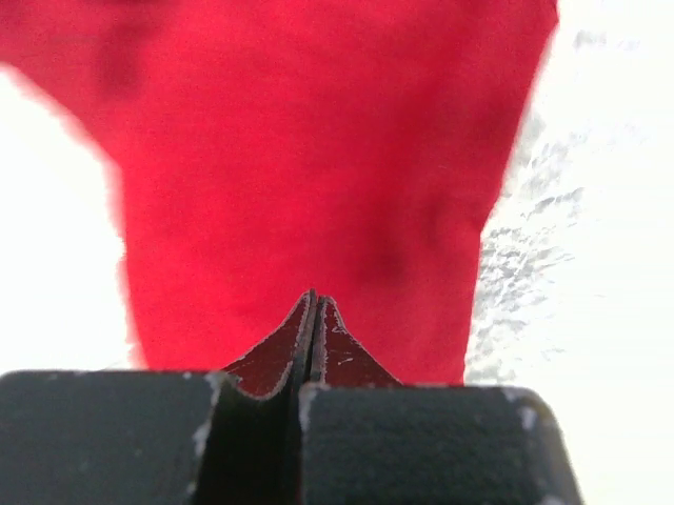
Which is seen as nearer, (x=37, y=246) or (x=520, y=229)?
(x=37, y=246)

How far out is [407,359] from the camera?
0.844 ft

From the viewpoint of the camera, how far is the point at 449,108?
0.711 feet

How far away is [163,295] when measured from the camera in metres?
0.23

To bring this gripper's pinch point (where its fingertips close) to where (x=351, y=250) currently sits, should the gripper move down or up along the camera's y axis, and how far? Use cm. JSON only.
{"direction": "up", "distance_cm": 2.0}

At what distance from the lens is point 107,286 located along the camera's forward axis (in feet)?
0.75

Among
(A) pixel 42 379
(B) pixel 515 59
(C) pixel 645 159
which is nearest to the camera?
(A) pixel 42 379

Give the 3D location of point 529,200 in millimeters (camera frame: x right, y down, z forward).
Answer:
(116, -33, 246)

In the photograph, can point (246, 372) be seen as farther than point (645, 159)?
No

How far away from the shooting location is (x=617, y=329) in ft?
0.94

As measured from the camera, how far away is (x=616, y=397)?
30.9 centimetres

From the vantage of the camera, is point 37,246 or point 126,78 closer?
point 126,78

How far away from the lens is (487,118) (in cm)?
22.3

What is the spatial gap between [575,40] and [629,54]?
0.03m

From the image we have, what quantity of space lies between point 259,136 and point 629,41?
20.8 cm

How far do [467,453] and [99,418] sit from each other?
0.03m

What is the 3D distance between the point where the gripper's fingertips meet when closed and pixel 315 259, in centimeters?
8.3

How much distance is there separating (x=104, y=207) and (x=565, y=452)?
233mm

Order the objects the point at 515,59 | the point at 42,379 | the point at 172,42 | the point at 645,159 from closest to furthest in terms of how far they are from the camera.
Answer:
the point at 42,379 → the point at 172,42 → the point at 515,59 → the point at 645,159

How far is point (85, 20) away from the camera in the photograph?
0.18 m

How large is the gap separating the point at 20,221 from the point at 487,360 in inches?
11.42

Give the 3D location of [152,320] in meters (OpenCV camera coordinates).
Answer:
(-0.103, 0.037, 0.231)

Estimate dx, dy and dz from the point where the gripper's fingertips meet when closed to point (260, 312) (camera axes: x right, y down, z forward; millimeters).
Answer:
(-36, 15, 84)

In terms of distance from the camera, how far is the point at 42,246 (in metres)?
0.22

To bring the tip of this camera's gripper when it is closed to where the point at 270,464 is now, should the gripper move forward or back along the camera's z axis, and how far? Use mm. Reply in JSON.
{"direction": "back", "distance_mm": 91}

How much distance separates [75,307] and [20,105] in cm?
10.7

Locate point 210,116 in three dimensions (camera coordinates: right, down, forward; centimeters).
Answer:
(-6.2, -6.9, 20.3)
